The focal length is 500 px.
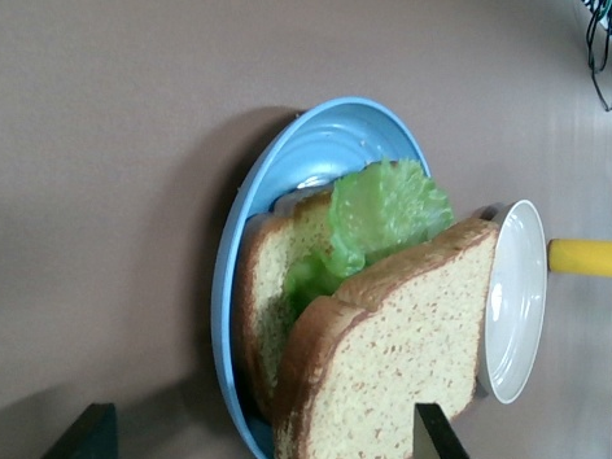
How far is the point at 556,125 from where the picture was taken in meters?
0.72

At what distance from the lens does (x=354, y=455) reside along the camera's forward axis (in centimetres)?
20.2

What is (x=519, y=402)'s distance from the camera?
62.4 centimetres

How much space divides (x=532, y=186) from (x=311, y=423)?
542mm

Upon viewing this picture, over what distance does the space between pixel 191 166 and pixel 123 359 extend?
0.268 feet

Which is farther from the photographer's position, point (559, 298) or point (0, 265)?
point (559, 298)

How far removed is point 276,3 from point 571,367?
88.0 cm

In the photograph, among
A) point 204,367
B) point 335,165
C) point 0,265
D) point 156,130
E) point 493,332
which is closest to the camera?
point 0,265

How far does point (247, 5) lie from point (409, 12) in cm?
16.9

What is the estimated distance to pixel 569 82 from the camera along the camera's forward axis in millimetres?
779

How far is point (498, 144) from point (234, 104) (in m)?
0.38

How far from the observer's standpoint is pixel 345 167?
0.945ft

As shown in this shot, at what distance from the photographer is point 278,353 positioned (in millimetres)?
217

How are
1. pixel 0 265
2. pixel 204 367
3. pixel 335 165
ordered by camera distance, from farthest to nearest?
1. pixel 335 165
2. pixel 204 367
3. pixel 0 265

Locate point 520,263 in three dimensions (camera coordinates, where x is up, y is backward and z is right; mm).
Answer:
(-38, -555, 236)

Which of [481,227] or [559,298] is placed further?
[559,298]

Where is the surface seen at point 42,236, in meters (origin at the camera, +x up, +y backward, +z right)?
(-0.002, -0.164, -0.087)

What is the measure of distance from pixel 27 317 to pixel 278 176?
0.12m

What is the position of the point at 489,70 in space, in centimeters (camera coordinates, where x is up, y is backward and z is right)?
(15.6, -49.2, 18.0)

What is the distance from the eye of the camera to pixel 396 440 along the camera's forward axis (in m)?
0.22

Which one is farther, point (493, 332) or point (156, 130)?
point (493, 332)

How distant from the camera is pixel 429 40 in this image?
385 millimetres

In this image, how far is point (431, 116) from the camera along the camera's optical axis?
391mm
